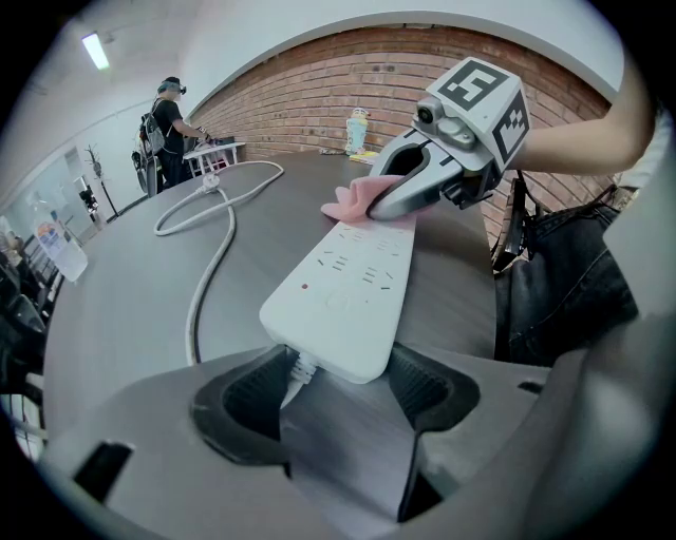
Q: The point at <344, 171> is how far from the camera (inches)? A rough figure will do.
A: 17 inches
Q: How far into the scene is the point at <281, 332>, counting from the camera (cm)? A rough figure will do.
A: 9 centimetres
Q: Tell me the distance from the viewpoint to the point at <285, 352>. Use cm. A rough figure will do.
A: 10 centimetres
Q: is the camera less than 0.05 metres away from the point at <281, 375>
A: No
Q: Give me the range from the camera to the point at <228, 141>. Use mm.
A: 1370 millimetres
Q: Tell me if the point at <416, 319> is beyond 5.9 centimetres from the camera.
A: Yes
